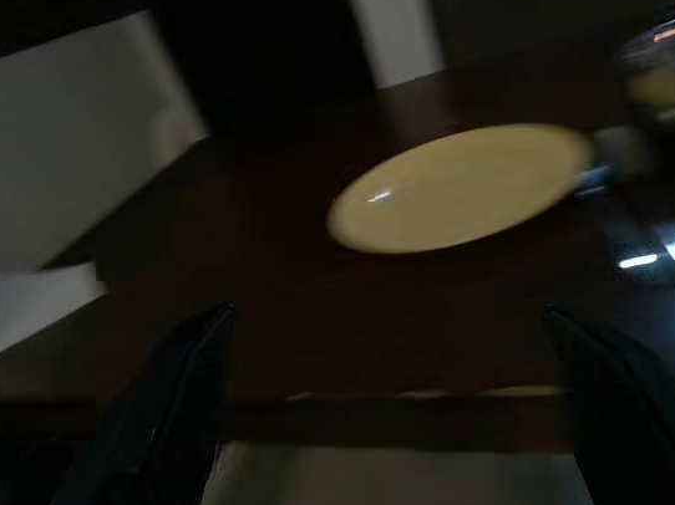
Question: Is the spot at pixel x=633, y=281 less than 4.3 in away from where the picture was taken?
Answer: Nope.

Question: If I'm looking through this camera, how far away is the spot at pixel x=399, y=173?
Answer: Approx. 18.2 in.

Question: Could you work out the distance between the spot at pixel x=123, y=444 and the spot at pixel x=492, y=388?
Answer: Approx. 8.0 in.

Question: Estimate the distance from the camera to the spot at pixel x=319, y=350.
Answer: Approx. 12.2 in.

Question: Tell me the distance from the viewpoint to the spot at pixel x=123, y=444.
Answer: Approx. 2.6 in.

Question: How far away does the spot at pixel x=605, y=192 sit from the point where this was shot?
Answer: Approx. 13.1 in.

